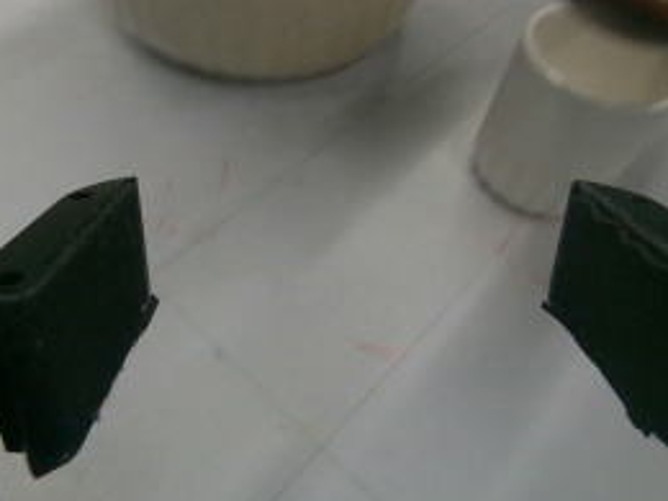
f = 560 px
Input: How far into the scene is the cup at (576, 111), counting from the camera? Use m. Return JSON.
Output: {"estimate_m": 0.203}
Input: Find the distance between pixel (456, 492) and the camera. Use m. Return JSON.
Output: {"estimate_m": 0.185}
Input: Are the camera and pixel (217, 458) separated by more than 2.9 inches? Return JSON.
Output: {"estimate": true}
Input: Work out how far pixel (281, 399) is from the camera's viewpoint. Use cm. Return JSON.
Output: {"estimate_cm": 19.5}
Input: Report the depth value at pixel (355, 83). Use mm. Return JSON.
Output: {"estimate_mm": 290}
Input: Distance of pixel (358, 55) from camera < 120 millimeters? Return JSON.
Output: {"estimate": false}
